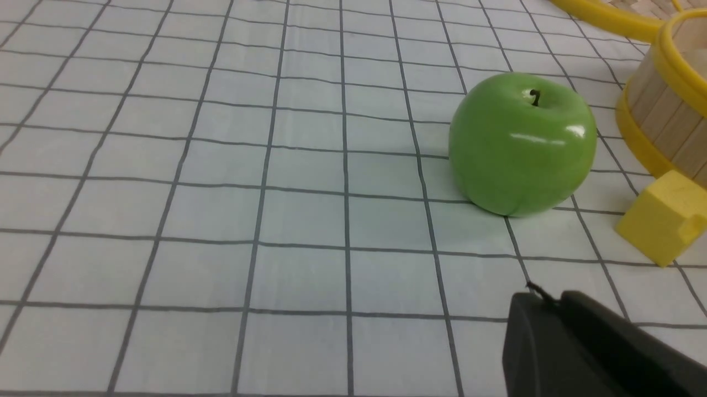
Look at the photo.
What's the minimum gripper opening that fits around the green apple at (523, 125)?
3.0in

